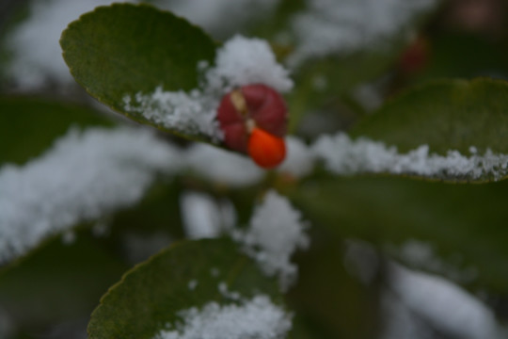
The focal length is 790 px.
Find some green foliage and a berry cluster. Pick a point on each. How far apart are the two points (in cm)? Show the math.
Green foliage: at (134, 53), depth ≈ 7.9 cm
Berry cluster: at (255, 123), depth ≈ 8.0 cm
Gap across the image ≈ 1.4 cm
Depth gap = 8.0 - 7.9 = 0.1 cm
Straight-line distance = √(gap across the image² + depth gap²) = √(1.4² + 0.1²) = 1.4 cm
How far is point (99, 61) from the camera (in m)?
0.076
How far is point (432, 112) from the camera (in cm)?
8.3
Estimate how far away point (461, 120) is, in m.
0.080
